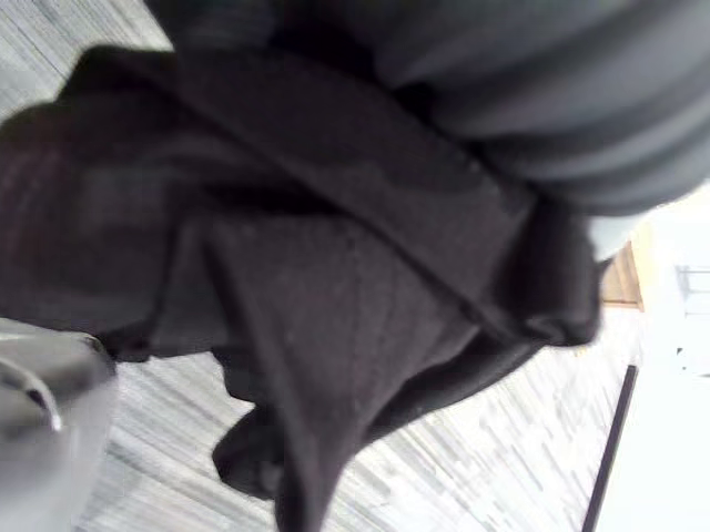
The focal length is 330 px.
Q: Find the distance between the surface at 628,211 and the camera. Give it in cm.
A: 6 cm
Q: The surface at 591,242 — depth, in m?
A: 0.07 m
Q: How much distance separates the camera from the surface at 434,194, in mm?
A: 59 mm
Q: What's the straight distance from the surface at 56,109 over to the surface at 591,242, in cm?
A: 10 cm
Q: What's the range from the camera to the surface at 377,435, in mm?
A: 83 mm
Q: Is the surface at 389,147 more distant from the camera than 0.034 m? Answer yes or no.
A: Yes
